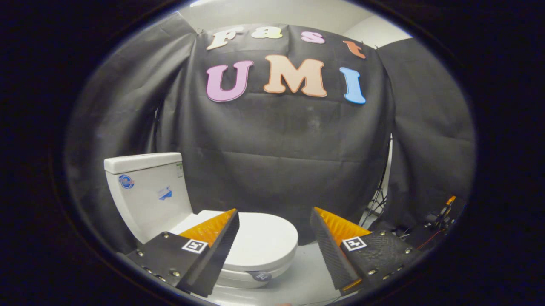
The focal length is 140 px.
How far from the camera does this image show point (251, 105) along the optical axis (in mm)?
712

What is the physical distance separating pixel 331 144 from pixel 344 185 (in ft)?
0.946

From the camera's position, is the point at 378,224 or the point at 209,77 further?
the point at 378,224

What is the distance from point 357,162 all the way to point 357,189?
0.203 metres

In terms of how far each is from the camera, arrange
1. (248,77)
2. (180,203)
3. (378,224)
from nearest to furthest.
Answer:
(180,203), (248,77), (378,224)

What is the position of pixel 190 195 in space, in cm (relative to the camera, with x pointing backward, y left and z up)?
(-78.0, 57.5, -28.7)

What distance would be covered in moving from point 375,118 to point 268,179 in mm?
792

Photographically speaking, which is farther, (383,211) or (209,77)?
(383,211)

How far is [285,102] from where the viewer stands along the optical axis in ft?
2.311

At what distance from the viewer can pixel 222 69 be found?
0.685 meters

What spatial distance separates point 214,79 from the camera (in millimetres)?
699

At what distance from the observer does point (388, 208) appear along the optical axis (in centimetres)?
76.6

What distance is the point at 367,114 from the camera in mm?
696

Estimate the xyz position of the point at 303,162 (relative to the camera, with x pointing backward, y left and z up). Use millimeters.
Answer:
(-725, -145, -27)

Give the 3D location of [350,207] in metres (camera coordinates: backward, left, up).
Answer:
(-0.774, -0.489, -0.371)

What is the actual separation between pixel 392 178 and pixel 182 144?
1.481 meters

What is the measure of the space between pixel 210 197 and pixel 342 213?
861 millimetres

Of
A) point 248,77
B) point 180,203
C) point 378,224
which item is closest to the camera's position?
point 180,203

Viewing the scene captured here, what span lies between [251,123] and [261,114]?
7.9 cm

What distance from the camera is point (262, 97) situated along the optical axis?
70.4 cm

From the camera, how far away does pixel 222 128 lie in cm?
72.7

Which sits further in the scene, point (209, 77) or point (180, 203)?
point (209, 77)

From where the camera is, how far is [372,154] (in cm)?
72.8
